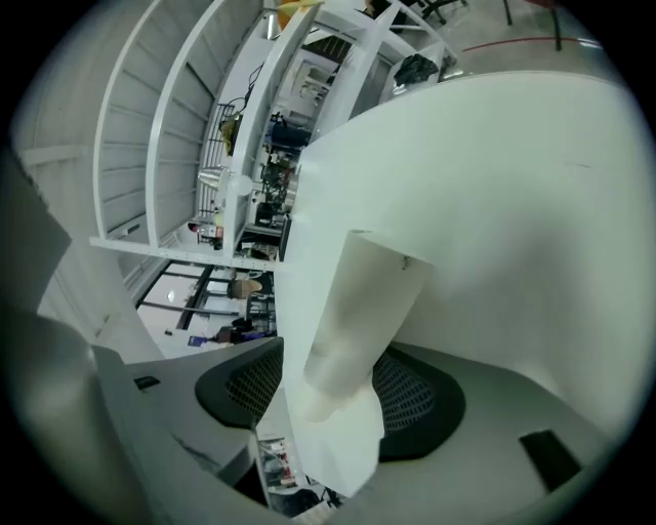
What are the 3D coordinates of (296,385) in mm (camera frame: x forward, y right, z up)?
(254, -64, -239)

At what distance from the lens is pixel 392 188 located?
10.1 cm

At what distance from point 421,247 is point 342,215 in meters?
0.106

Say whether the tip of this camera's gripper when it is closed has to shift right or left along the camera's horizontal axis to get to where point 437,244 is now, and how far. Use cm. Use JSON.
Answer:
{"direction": "right", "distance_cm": 6.1}

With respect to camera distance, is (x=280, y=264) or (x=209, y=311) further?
(x=209, y=311)

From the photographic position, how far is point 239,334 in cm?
284.2

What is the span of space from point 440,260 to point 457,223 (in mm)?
20

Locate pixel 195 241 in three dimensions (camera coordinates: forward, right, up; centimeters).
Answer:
(527.5, -563.8, 91.8)

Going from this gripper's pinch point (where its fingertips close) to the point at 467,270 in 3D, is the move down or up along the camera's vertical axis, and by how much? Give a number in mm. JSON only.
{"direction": "up", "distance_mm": 50}

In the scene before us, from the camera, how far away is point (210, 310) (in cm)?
351.6

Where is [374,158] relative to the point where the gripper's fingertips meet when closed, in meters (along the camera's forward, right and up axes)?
(0.014, 0.047, 0.147)

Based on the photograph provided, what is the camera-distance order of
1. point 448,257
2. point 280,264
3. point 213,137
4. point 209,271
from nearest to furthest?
1. point 448,257
2. point 280,264
3. point 213,137
4. point 209,271

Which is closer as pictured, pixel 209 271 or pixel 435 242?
pixel 435 242

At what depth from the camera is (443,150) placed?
0.205 ft

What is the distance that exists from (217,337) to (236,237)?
3132 mm

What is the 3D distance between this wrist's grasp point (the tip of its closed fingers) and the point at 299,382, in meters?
0.217

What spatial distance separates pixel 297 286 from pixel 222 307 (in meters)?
4.773

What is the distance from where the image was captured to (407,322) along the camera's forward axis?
0.081 meters

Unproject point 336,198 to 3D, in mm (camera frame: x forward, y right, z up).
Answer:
(187, 9, 82)

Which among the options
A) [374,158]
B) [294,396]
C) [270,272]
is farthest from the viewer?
[270,272]

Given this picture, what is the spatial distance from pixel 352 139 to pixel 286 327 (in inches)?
16.01

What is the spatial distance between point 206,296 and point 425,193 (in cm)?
538.8

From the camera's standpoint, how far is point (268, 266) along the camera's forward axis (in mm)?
770

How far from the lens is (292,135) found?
237.6 centimetres

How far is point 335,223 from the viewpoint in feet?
0.601

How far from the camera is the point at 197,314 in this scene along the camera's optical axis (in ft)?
10.707

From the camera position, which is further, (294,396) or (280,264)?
(280,264)
